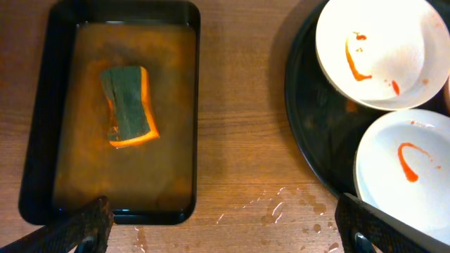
From the camera's view, if a tape measure were pulled out from the gripper to reach the sponge, which way would it extend, right or left?
Answer: Left
Is it false that the sponge sits right of the photo's centre?
Answer: Yes
